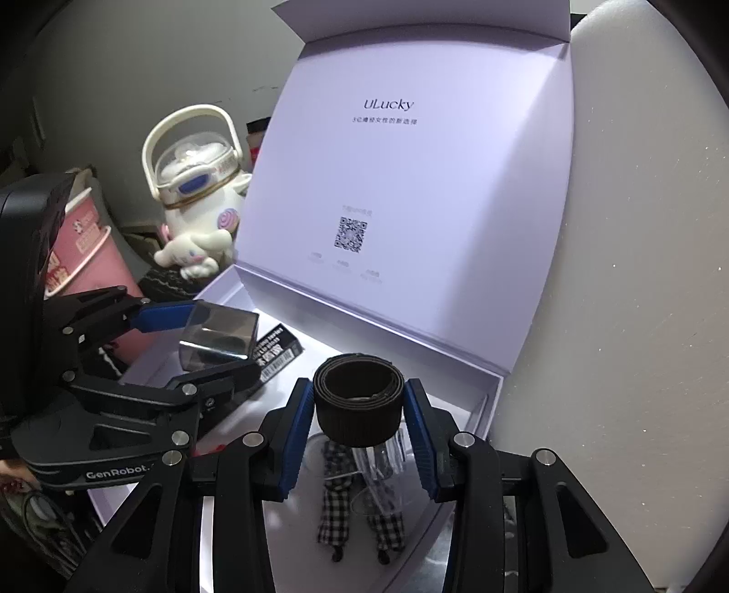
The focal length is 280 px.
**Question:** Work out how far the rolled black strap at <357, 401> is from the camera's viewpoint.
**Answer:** about 10.6 cm

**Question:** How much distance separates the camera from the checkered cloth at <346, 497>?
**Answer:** about 14.0 cm

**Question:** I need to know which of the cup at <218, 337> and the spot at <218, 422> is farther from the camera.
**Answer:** the spot at <218, 422>

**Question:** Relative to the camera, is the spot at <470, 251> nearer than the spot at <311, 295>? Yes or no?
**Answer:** yes

